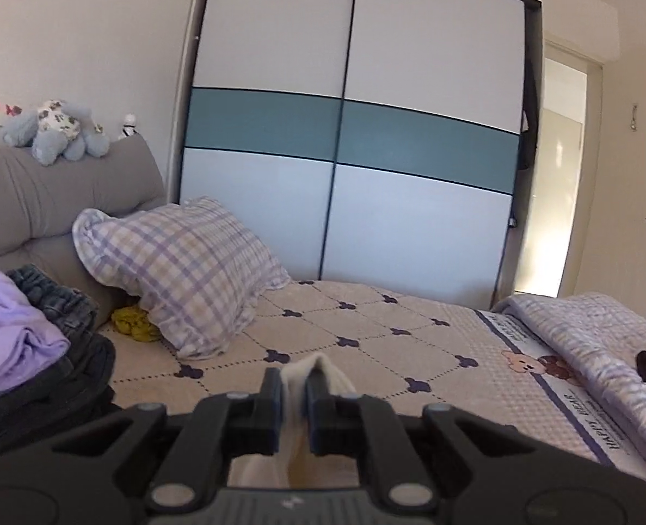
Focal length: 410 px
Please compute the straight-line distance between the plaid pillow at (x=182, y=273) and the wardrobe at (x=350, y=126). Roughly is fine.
1.24 m.

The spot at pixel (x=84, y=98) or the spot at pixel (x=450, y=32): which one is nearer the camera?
The spot at pixel (x=84, y=98).

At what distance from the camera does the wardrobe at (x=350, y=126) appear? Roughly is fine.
1.80 m.

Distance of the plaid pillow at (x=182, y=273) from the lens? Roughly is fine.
0.84 m.

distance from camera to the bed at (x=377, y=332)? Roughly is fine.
1.10 m.

